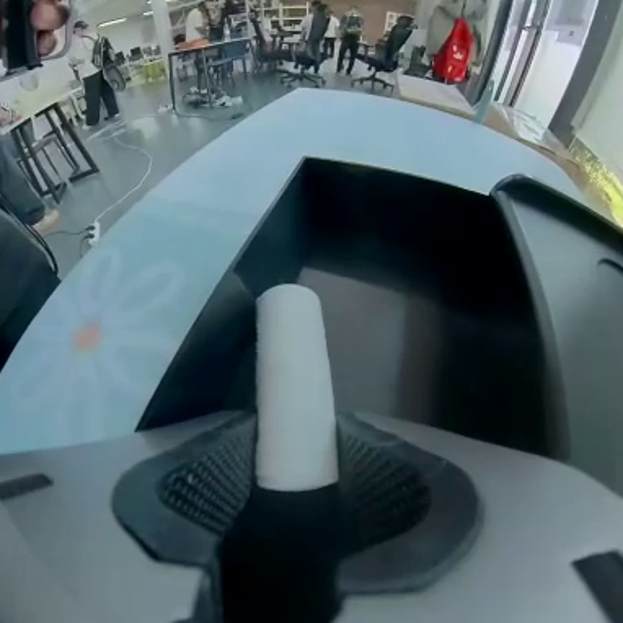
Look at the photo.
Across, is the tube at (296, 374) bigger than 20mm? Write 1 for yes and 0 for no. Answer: 1
